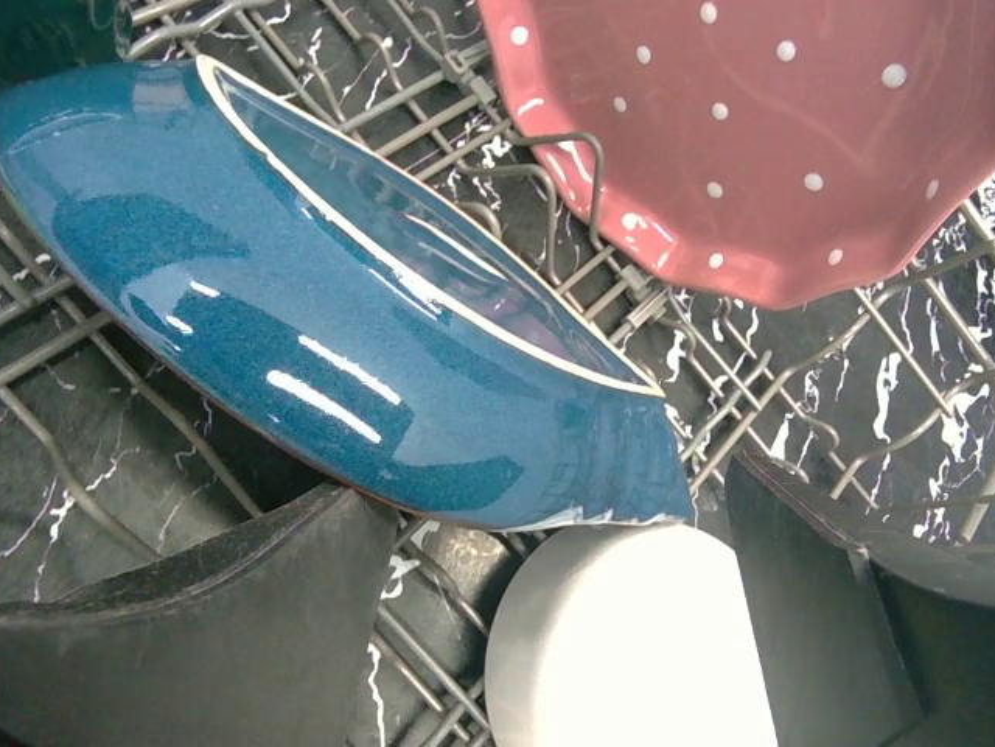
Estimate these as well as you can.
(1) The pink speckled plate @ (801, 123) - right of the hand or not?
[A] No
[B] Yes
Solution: [B]
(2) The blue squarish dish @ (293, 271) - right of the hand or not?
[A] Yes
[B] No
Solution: [B]
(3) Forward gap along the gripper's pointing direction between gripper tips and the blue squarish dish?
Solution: 14 mm.
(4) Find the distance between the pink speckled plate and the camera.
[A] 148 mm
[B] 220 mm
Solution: [B]
